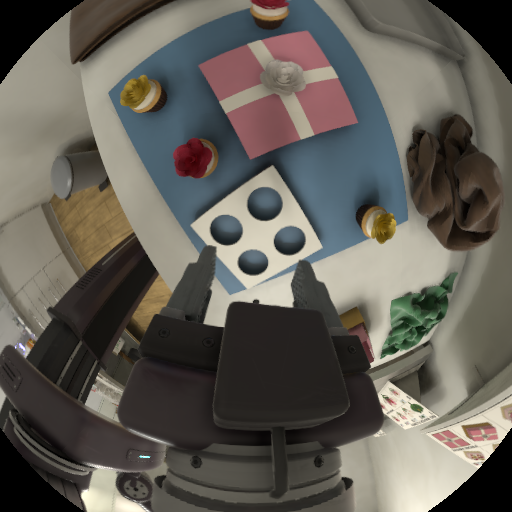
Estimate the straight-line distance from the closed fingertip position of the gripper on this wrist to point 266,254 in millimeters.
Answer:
80

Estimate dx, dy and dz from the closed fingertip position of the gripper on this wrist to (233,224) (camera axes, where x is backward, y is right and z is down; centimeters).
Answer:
(-7.6, -2.9, -4.9)

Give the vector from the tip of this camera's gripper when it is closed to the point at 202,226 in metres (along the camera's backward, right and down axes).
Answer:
(-0.059, -0.065, -0.045)

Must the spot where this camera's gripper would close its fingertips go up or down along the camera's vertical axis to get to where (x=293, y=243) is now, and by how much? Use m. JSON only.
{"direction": "up", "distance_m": 0.026}

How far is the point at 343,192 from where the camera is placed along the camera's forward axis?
20.9cm

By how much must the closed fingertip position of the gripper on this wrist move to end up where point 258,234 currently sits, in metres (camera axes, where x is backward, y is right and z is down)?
(-0.064, 0.003, -0.035)

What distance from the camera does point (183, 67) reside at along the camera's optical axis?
127 mm

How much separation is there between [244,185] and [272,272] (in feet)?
0.39

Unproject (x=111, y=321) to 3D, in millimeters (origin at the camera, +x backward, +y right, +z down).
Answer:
(-415, -434, 197)

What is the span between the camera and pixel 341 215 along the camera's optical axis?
225 millimetres

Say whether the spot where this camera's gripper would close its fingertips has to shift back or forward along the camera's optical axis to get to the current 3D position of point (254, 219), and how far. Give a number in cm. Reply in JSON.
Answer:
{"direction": "forward", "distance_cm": 5.5}

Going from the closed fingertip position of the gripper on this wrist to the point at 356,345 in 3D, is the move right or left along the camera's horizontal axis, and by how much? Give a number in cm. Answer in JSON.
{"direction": "right", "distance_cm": 4.6}

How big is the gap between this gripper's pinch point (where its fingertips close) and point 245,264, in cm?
10.7

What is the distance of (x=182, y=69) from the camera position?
0.13 meters

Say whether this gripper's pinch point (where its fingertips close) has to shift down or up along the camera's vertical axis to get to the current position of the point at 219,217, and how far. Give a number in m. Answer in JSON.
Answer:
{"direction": "up", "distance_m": 0.058}

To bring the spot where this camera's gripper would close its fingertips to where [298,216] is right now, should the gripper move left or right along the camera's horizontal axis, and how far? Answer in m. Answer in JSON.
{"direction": "right", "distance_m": 0.050}

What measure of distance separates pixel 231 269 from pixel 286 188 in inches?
4.98

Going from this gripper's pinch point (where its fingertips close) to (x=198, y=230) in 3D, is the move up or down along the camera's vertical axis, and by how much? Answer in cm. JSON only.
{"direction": "up", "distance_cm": 4.1}

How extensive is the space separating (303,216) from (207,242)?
122 mm

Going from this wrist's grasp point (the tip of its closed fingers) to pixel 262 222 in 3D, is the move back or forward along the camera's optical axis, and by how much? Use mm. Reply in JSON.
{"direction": "forward", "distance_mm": 57}
